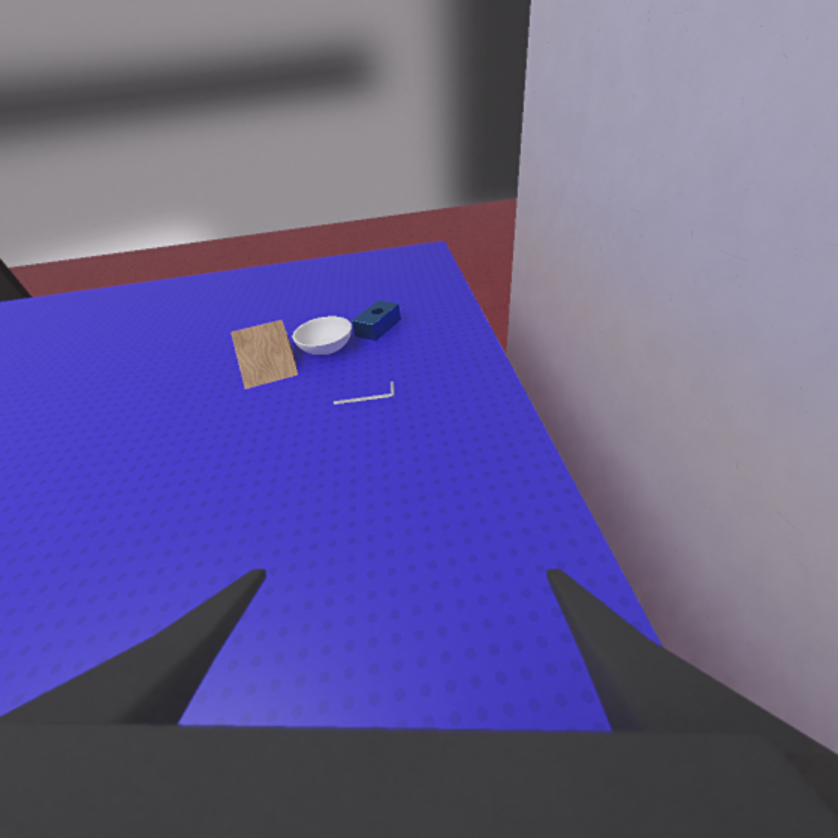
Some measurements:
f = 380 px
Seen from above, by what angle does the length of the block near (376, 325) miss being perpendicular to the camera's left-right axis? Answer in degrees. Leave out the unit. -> 34
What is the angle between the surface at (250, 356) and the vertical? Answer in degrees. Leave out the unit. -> 59
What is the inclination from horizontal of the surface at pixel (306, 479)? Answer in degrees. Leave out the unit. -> 0
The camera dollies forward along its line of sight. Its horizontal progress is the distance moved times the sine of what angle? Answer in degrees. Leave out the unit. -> 48
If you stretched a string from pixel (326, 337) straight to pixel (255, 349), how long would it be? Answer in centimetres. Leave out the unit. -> 11
